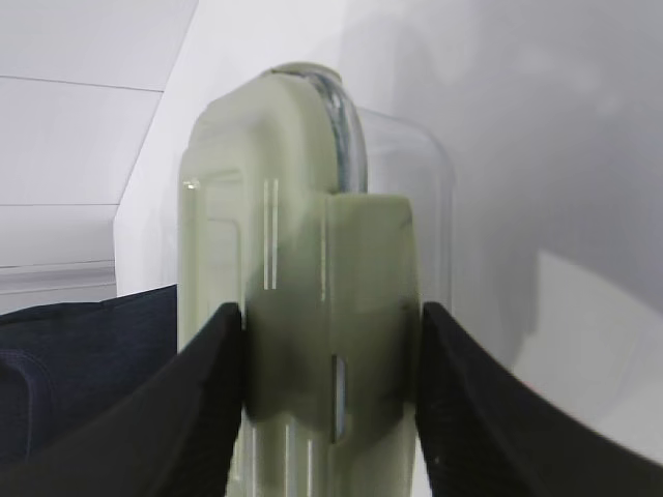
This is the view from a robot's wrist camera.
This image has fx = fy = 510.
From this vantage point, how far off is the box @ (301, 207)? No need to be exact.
I'd estimate 10 cm.
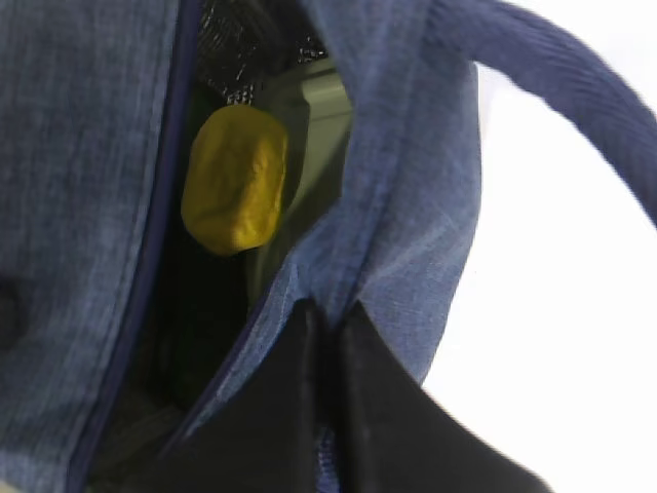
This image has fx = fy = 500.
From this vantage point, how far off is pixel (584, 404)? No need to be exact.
I'd estimate 30 cm.
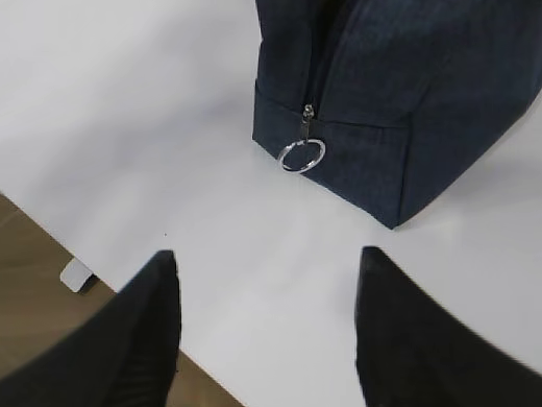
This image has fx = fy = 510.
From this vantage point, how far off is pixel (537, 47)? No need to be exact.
I'd estimate 25 cm.
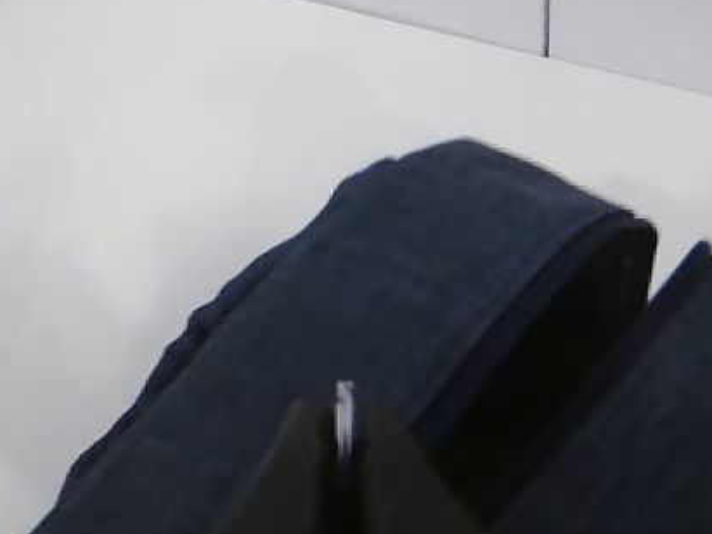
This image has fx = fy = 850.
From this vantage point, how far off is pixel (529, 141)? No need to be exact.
I'd estimate 50 cm.
